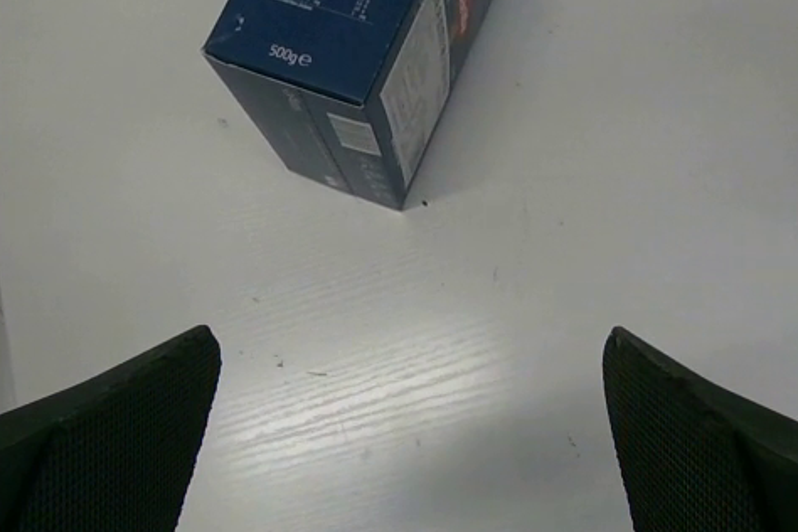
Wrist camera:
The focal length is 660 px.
By how much, and which way, is the box seen at (x=340, y=41) off to the side of the gripper?
Answer:
3.3 cm to the left.
how far ahead along the gripper direction is the box seen at (x=340, y=41)
Answer:
About 16.0 cm.
